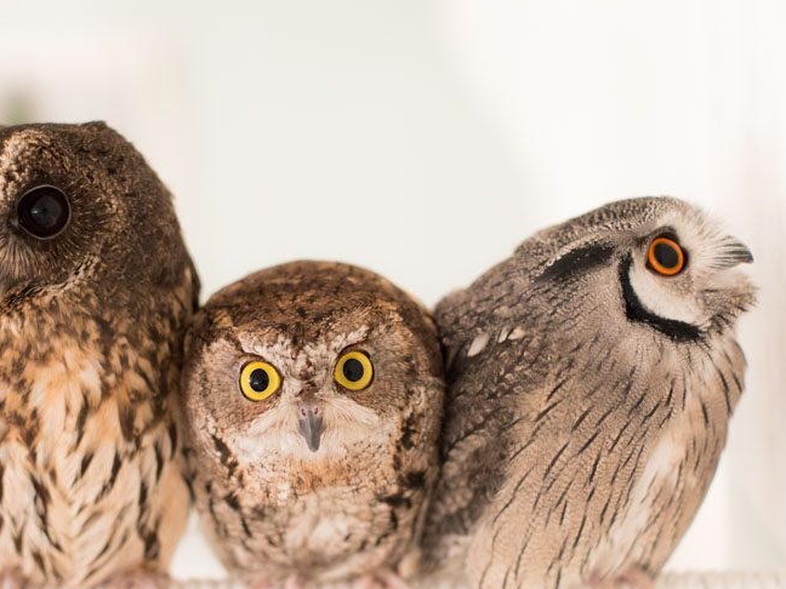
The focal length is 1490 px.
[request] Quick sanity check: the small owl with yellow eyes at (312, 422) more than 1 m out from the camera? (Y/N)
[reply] N
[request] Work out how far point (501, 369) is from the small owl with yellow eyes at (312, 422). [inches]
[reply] Best guess: 3.8 in.
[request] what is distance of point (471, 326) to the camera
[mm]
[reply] I'd say 747 mm.
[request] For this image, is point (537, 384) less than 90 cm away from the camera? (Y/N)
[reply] Y
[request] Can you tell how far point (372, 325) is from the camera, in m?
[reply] Looks like 0.729 m.
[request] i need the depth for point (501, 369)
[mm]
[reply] Point (501, 369) sits about 724 mm away.
